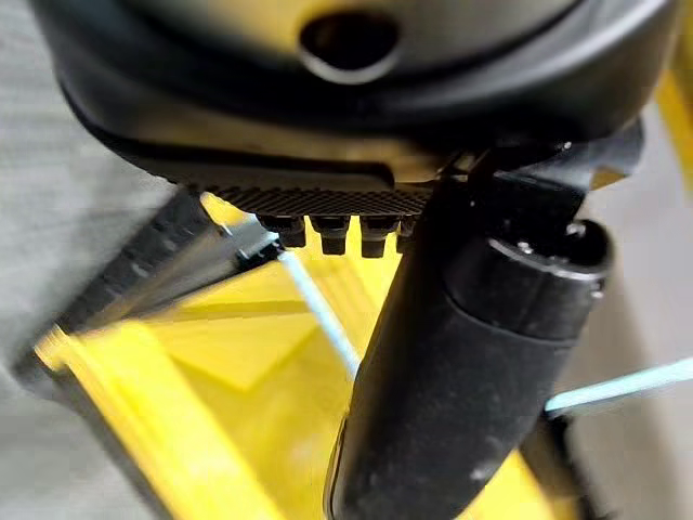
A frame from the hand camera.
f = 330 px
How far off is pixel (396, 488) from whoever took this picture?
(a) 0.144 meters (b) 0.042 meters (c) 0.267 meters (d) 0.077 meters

(d)

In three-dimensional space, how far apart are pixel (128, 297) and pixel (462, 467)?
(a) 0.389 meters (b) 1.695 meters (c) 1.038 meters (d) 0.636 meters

(a)

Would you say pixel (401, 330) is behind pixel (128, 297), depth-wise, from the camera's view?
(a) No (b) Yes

(a)

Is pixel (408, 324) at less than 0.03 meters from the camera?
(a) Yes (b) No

(b)

